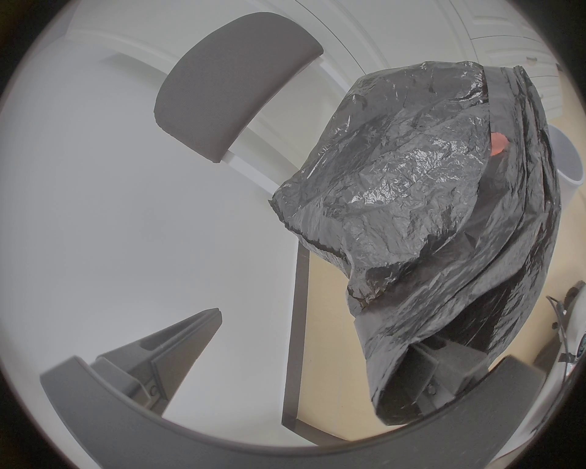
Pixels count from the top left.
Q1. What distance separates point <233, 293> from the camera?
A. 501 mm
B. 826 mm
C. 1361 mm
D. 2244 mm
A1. A

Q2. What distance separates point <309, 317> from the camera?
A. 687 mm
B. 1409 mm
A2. A

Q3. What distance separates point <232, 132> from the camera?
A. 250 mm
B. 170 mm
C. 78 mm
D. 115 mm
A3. A

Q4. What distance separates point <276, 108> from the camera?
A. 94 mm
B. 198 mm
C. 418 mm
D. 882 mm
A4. C

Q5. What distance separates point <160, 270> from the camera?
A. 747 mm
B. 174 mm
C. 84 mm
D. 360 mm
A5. D

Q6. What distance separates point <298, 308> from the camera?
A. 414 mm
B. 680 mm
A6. B

